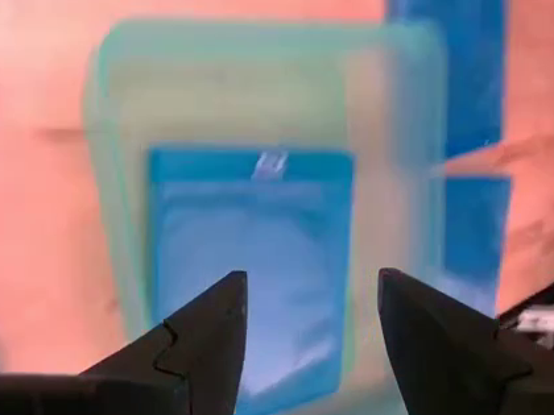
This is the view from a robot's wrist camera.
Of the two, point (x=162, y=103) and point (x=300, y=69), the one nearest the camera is point (x=162, y=103).
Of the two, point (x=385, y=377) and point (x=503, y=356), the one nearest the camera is point (x=503, y=356).
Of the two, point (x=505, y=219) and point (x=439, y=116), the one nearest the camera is point (x=439, y=116).
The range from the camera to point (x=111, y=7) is 20.0 centimeters.
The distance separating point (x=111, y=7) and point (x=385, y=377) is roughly 36.0 centimeters.
